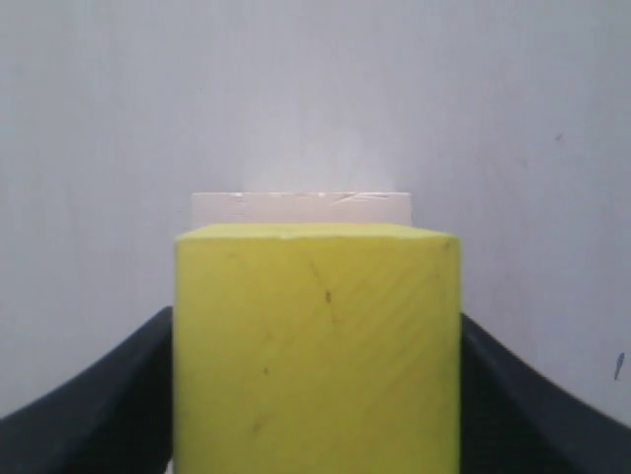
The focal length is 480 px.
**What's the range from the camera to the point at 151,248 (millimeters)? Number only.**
263

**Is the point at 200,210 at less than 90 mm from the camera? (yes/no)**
no

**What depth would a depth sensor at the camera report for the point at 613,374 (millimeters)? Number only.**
240

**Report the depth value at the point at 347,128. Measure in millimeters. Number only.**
250

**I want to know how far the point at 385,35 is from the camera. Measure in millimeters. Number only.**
246

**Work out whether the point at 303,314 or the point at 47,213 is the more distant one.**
point at 47,213

